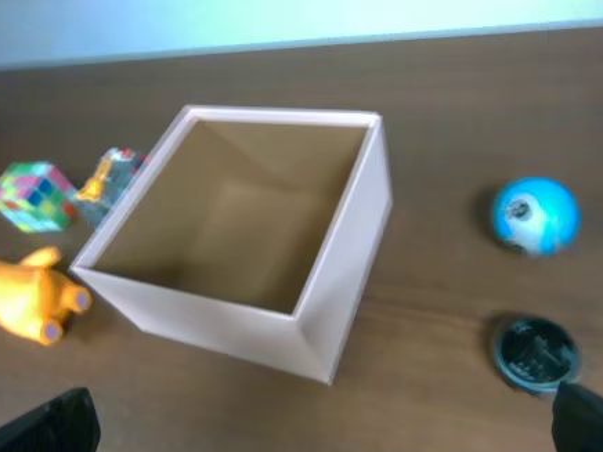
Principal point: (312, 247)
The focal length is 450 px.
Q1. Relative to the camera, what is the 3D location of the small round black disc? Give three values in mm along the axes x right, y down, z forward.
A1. [148, 70, 296]

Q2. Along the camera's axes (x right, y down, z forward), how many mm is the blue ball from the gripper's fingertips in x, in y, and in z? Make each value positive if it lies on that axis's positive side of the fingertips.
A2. [164, -55, 233]

